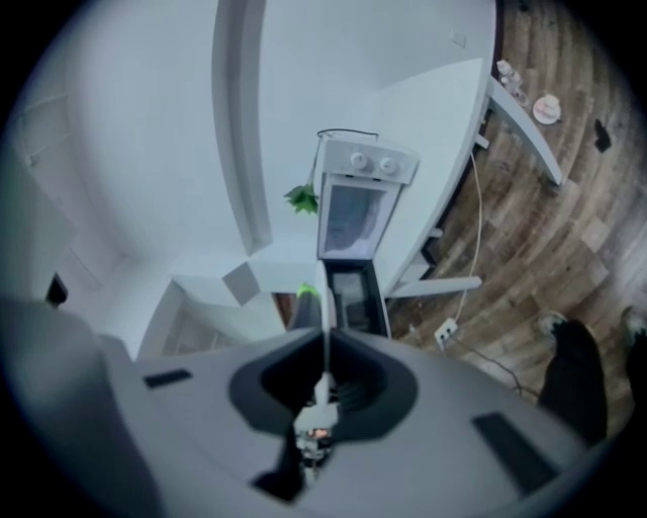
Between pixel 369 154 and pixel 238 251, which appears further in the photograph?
pixel 238 251

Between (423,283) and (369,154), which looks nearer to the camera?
(369,154)

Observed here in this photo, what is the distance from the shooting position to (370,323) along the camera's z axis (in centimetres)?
47.1

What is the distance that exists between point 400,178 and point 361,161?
0.398 feet

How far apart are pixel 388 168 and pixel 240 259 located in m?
1.012

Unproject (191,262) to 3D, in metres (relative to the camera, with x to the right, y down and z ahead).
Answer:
(-0.987, 0.048, 0.909)

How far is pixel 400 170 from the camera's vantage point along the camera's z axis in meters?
0.329

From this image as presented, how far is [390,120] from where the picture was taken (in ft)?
1.336

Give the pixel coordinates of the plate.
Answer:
(324,327)

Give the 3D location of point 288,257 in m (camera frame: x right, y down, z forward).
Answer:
(-0.251, 0.010, 1.012)

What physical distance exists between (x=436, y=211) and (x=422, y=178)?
0.095 meters

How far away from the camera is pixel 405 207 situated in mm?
397

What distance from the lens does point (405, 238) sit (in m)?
0.403

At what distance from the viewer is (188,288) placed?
95.7cm

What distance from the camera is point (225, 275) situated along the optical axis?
87.2 centimetres

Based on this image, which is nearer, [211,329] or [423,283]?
[423,283]

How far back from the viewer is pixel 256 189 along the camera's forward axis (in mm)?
819

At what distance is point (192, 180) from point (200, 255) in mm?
586
